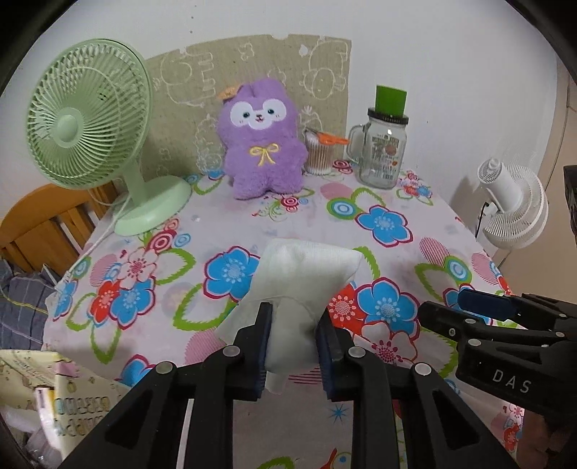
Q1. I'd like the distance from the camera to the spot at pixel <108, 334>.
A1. around 7.1 inches

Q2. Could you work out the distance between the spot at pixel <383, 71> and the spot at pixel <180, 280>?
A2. around 20.9 inches

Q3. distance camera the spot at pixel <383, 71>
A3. around 12.6 inches

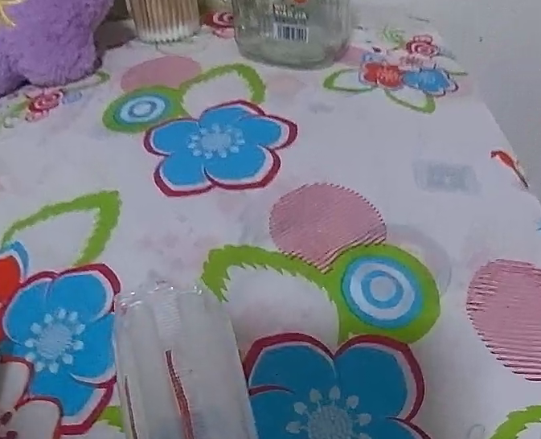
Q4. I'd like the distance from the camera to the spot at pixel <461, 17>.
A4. around 17.6 inches

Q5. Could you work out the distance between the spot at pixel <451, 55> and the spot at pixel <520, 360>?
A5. around 11.1 inches

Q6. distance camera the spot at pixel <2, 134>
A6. around 11.9 inches

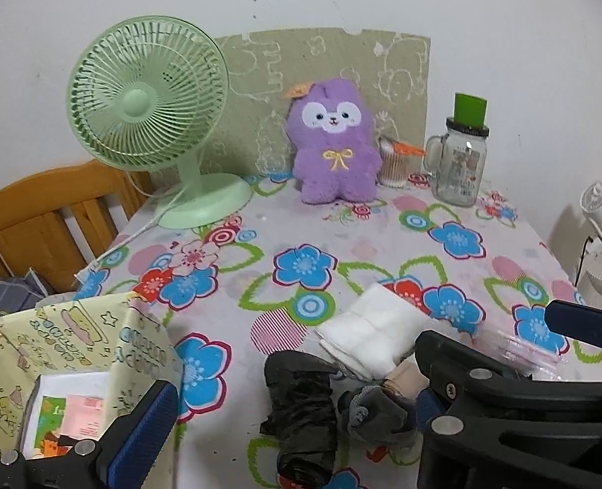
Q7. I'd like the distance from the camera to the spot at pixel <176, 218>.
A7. around 17.6 inches

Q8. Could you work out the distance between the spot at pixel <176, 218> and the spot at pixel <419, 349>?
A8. around 16.6 inches

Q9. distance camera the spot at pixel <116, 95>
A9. around 11.0 inches

